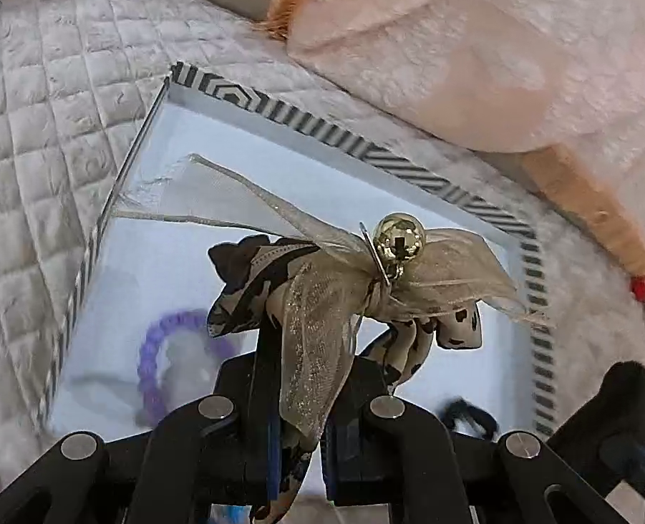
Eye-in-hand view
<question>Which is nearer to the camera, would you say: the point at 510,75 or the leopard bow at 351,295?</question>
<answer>leopard bow at 351,295</answer>
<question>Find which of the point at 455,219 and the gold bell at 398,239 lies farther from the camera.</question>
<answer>point at 455,219</answer>
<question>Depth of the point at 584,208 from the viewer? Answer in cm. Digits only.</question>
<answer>45.1</answer>
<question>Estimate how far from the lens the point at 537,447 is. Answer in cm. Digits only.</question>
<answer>7.1</answer>
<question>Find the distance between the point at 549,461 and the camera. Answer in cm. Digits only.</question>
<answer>6.8</answer>
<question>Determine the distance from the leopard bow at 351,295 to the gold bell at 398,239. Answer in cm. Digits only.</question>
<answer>1.9</answer>
